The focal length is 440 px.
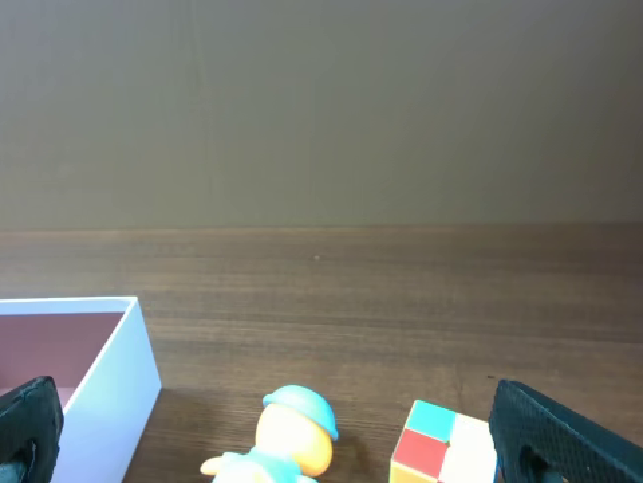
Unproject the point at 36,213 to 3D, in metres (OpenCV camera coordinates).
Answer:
(-0.464, -0.045, 0.664)

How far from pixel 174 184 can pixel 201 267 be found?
159 millimetres

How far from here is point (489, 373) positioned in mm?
366

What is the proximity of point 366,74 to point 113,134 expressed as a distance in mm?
362

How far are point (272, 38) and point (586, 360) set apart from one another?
0.47m

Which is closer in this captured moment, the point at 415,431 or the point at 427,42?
the point at 415,431

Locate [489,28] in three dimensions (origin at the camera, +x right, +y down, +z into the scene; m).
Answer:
(0.192, -0.245, 0.517)

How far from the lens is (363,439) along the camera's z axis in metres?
0.31

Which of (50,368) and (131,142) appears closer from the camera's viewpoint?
(50,368)

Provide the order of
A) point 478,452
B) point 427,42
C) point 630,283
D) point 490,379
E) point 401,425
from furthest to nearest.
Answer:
point 427,42 > point 630,283 > point 490,379 > point 401,425 > point 478,452

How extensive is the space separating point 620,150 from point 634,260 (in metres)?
0.14

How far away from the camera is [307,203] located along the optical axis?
0.63 meters

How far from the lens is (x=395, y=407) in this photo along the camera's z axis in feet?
1.10

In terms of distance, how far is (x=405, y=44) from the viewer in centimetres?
52.9

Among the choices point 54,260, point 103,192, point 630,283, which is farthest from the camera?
point 103,192

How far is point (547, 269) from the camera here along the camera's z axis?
515mm

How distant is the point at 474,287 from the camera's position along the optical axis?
1.587 feet

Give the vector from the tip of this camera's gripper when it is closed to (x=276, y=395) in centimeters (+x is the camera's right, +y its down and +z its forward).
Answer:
(-2.1, 6.9, 19.6)

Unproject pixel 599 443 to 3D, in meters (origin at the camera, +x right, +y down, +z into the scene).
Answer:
(0.042, 0.031, 0.070)

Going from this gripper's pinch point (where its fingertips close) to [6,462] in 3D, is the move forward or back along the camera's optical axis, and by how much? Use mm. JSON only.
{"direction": "back", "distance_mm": 22}

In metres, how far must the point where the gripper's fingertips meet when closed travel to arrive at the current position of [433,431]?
0.19

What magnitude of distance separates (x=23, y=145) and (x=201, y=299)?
403 mm

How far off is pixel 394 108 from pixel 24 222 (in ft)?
2.00

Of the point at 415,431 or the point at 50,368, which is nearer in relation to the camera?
the point at 415,431

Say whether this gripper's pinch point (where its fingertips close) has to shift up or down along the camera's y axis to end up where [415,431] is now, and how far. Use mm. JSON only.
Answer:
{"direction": "down", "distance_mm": 74}

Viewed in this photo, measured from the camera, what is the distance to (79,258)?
57.9 cm

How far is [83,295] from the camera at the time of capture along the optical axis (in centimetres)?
48.7
